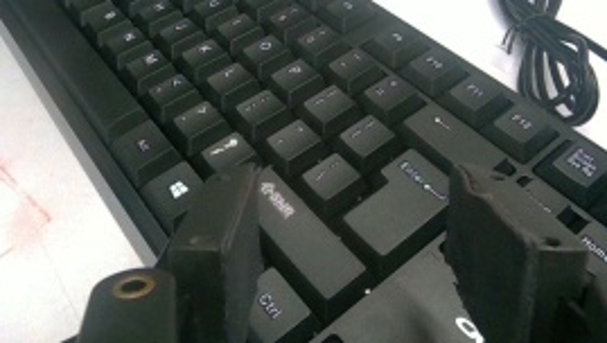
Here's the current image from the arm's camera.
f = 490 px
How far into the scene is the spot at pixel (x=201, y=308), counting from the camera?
The spot at pixel (x=201, y=308) sits 0.073 metres from the camera.

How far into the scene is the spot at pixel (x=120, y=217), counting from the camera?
The spot at pixel (x=120, y=217) sits 0.169 metres from the camera.

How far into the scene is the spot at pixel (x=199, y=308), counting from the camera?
The spot at pixel (x=199, y=308) sits 0.073 metres from the camera.

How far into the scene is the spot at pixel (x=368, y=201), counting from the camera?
The spot at pixel (x=368, y=201) sits 0.142 metres from the camera.

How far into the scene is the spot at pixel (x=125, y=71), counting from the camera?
The spot at pixel (x=125, y=71) sits 0.188 metres from the camera.

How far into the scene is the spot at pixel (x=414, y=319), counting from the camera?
The spot at pixel (x=414, y=319) sits 0.124 metres from the camera.

